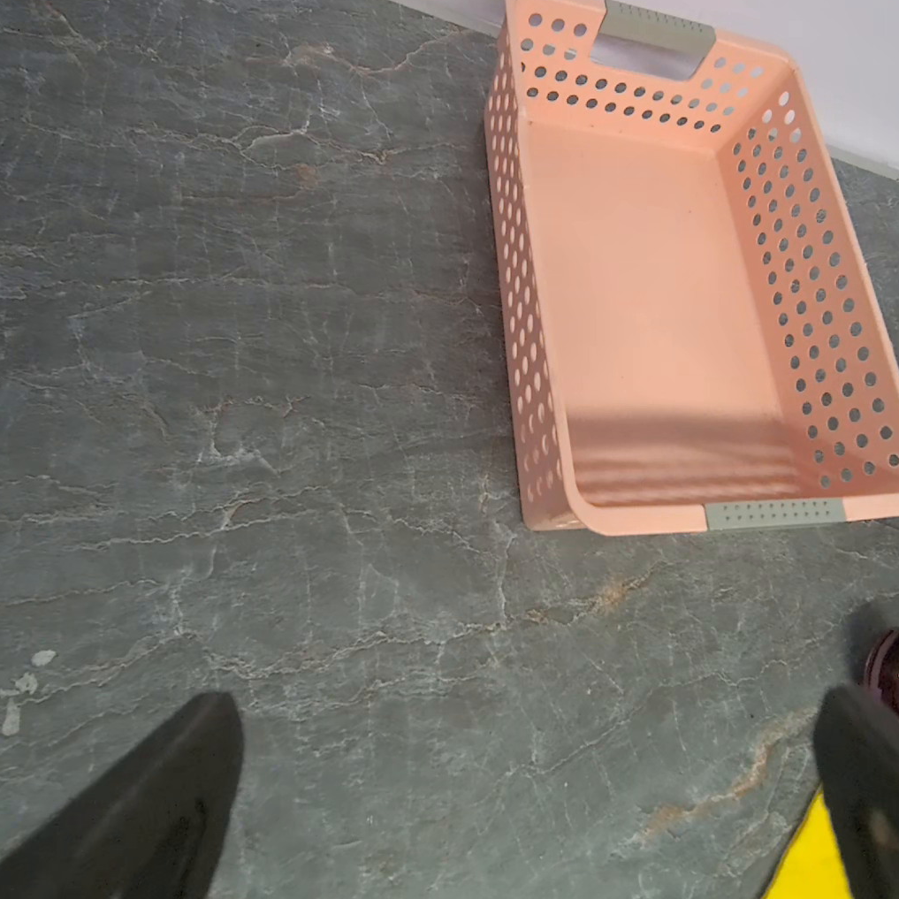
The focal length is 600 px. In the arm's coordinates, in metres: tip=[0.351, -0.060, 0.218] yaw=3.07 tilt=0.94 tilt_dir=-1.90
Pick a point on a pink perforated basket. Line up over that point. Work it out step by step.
Pink perforated basket: at (709, 399)
Where the gripper would land: (364, 700)
Error right in the picture ≈ 0.201 m
Error up in the picture ≈ 0.161 m
Picture right, in the arm's axes = (cos(yaw), sin(yaw)) = (cos(3.07), sin(3.07)) = (-0.997, 0.072)
Picture up, in the arm's axes = (-sin(yaw), cos(yaw)) = (-0.072, -0.997)
Move = error right × picture right + error up × picture up = 0.201 × (-0.997, 0.072) + 0.161 × (-0.072, -0.997) = (-0.212, -0.146) m
Goal = tip + move = (0.351, -0.060) + (-0.212, -0.146) = (0.139, -0.206) m
Length of the move = √((-0.212)² + (-0.146)²) = 0.257 m
Lined up already (within 0.02 m)? 0.257 ≥ 0.02, so no
